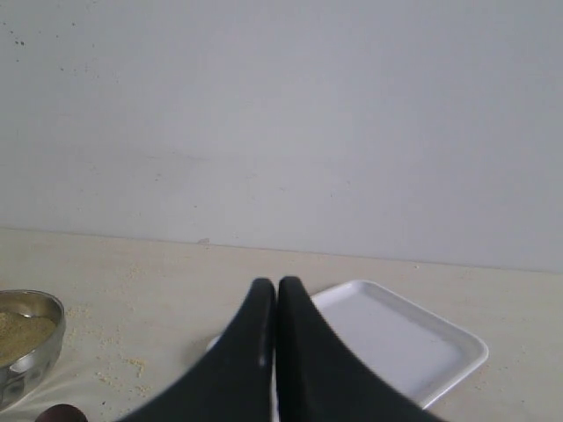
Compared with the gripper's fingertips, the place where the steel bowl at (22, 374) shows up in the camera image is lower.
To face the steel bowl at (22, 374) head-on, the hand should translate 0.213 m to the left and 0.199 m down.
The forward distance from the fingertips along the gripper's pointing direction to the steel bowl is 0.191 m.
